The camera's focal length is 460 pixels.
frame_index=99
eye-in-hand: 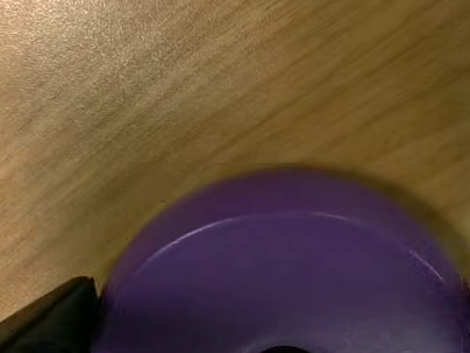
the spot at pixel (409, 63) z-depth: 3 in
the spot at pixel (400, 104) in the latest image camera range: 3 in
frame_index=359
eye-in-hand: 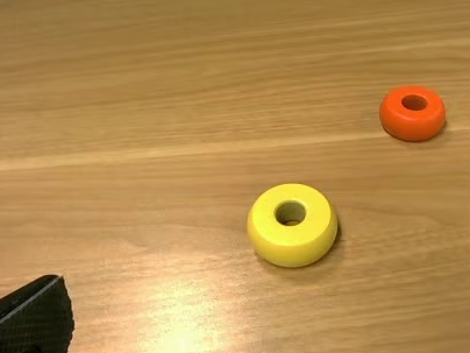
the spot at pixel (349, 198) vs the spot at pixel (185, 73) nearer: the spot at pixel (349, 198)
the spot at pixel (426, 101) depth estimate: 11 in
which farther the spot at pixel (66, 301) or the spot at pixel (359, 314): the spot at pixel (359, 314)
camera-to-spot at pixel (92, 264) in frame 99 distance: 4 in
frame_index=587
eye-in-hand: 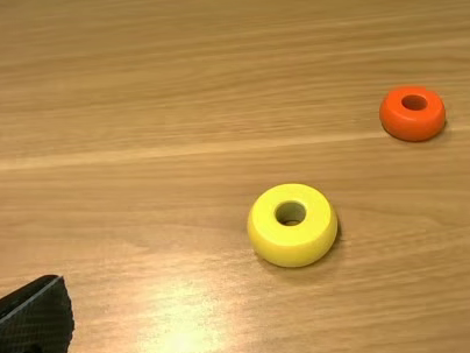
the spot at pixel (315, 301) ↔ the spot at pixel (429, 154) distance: 5 in
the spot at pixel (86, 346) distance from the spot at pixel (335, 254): 5 in
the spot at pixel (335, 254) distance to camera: 10 in
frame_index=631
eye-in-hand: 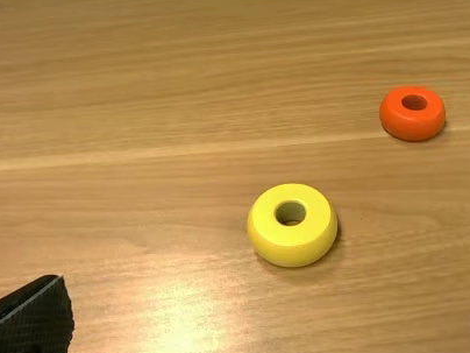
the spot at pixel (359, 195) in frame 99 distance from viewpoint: 3 in
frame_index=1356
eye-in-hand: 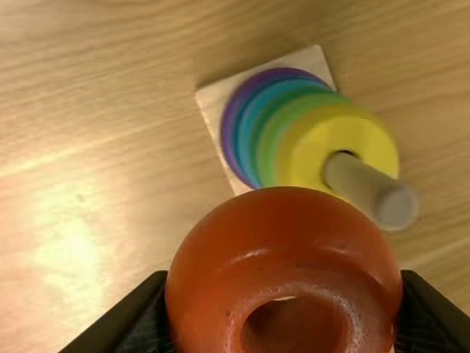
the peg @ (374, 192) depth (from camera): 5 in
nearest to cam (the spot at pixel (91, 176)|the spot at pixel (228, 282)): the spot at pixel (228, 282)
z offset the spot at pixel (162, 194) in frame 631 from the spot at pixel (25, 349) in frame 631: 9 in
